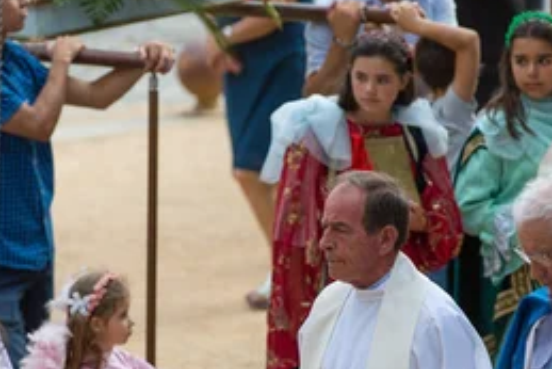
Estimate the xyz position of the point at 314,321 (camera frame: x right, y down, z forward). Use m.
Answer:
(0.11, 0.39, 13.88)

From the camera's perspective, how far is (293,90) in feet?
78.7

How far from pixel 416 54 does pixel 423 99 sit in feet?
4.06

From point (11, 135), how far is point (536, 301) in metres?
4.23

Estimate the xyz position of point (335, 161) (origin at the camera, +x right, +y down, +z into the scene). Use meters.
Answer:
(0.20, -0.08, 16.21)

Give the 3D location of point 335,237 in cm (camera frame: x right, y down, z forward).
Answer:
(17, 15, 1351)

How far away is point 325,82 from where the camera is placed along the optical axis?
59.9 ft

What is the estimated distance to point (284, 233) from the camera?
53.4 feet

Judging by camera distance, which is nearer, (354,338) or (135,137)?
(354,338)

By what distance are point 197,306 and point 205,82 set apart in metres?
9.75

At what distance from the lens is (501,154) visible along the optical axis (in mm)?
16655

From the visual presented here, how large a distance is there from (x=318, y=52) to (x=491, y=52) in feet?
4.80

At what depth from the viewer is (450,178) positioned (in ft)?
55.1

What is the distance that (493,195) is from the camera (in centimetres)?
1684

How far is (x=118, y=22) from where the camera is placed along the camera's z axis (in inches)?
700

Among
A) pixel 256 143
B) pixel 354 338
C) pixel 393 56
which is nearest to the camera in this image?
pixel 354 338

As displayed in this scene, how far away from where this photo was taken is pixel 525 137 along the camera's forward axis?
16.6 m

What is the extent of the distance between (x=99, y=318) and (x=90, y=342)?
0.43 feet

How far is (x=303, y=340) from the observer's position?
1392cm

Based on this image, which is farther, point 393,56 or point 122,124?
point 122,124

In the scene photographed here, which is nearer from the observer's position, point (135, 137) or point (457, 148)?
point (457, 148)

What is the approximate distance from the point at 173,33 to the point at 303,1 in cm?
1617

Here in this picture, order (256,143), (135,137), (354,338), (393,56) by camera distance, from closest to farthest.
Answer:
1. (354,338)
2. (393,56)
3. (256,143)
4. (135,137)
